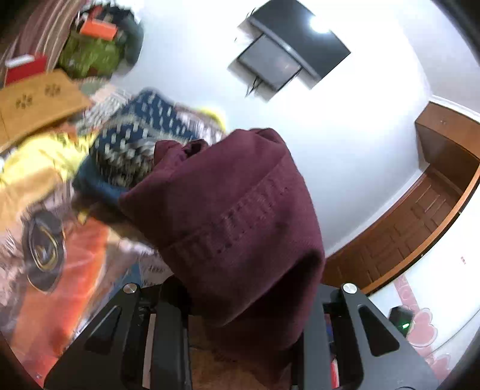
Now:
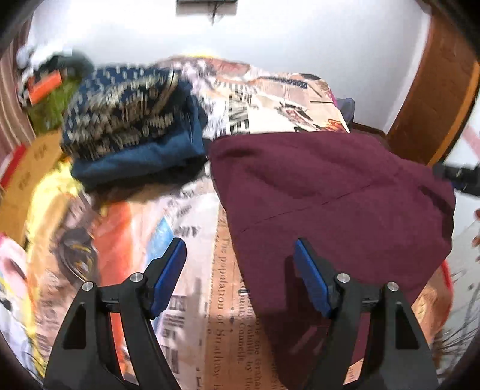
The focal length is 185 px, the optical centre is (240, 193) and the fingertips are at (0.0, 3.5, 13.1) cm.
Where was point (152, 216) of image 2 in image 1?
[126, 254]
